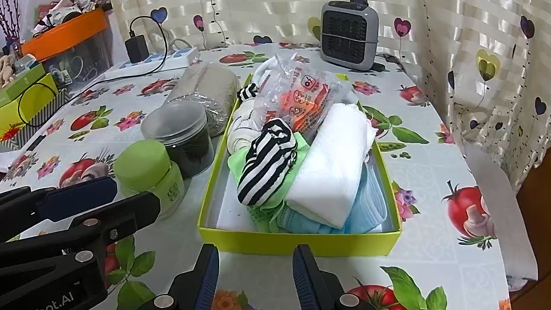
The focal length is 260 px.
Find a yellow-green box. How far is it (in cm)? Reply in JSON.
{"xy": [228, 241], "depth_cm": 19.0}
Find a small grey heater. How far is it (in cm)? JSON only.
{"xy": [349, 35], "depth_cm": 39.2}
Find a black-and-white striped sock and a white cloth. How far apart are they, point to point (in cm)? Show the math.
Black-and-white striped sock: at (272, 154), depth ~ 19.2 cm
White cloth: at (323, 190), depth ~ 18.2 cm
Gap in the image plane ~ 4.5 cm
Depth gap = 19.2 - 18.2 = 1.0 cm
Distance = sqrt(gap in the image plane**2 + depth gap**2) = sqrt(4.5**2 + 1.0**2) = 4.6 cm
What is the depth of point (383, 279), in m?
0.17
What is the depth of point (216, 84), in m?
0.30
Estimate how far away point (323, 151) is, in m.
0.19
